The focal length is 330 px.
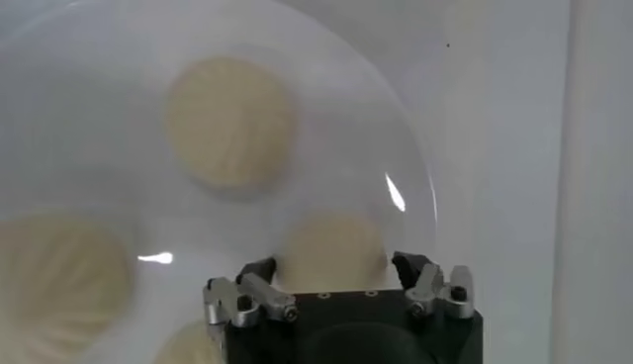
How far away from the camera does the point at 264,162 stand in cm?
23.1

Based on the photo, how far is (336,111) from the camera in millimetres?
249

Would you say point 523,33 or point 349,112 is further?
point 523,33

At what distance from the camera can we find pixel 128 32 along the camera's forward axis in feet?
0.652

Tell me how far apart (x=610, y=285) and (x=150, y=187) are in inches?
18.61

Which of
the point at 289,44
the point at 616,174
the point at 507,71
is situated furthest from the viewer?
the point at 616,174

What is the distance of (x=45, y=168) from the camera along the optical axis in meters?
0.187

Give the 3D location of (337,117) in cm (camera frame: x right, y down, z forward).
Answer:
(1.4, -5.4, 25.0)

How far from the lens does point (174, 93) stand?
21.1 centimetres

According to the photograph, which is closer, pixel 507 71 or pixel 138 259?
pixel 138 259

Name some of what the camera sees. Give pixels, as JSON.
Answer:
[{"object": "baozi", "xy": [333, 247]}]

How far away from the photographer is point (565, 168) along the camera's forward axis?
0.348 m

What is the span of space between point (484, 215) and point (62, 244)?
13.17 inches

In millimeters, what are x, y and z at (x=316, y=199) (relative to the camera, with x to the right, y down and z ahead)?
(-2, 8, 249)

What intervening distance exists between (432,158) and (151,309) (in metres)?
0.250

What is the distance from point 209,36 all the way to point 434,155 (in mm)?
207

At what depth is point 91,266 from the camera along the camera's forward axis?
0.196m

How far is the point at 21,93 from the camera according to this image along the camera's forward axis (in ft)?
0.607
